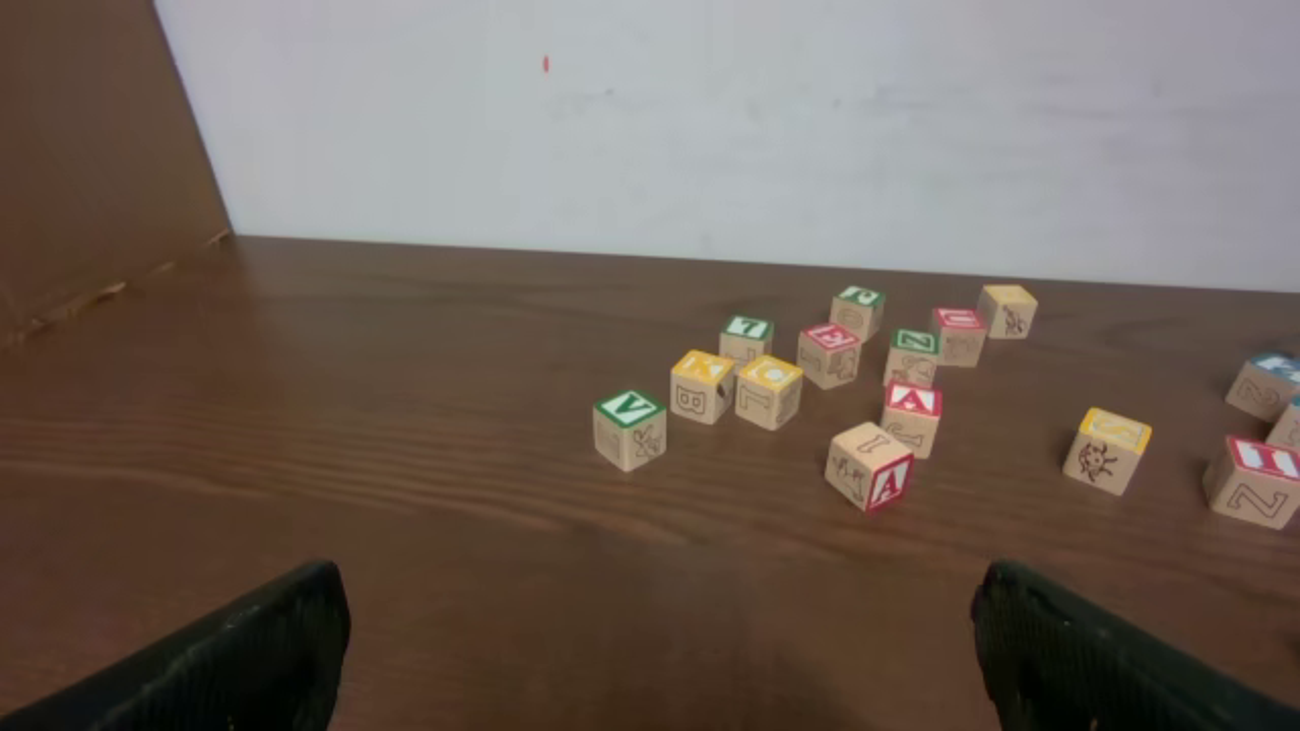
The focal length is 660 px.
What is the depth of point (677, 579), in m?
0.302
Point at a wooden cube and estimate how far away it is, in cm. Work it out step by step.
Position in the image: (630, 417)
Endpoints: (629, 390), (629, 470)
Apparent size = 470 - 390 = 80 px
Real size ~ 4.4 cm
Distance from the camera = focal length * real size / apparent size = 660 * 4.4 / 80 = 36.3 cm
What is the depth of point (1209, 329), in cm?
50.1
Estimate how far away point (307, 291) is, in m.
0.561
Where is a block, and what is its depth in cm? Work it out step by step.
Position in the image: (1252, 476)
Endpoints: (1244, 519), (1262, 444)
Apparent size = sqrt((1262 - 1244)**2 + (519 - 444)**2) = 77 px
Real size ~ 3.9 cm
Distance from the camera = focal length * real size / apparent size = 660 * 3.9 / 77 = 33.4 cm
